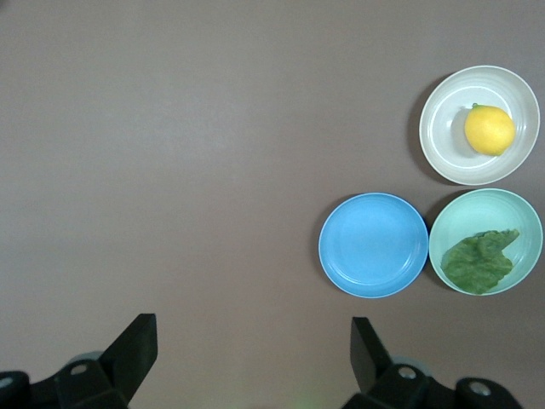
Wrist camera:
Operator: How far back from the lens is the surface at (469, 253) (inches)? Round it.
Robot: approx. 23in
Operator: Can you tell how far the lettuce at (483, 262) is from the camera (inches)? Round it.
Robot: approx. 23in
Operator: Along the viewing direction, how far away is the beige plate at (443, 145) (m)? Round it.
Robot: approx. 0.58m
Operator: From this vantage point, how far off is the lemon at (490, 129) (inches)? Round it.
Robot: approx. 20in
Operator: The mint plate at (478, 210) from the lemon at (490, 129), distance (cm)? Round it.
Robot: approx. 15cm
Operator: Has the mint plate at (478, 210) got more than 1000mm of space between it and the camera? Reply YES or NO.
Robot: NO
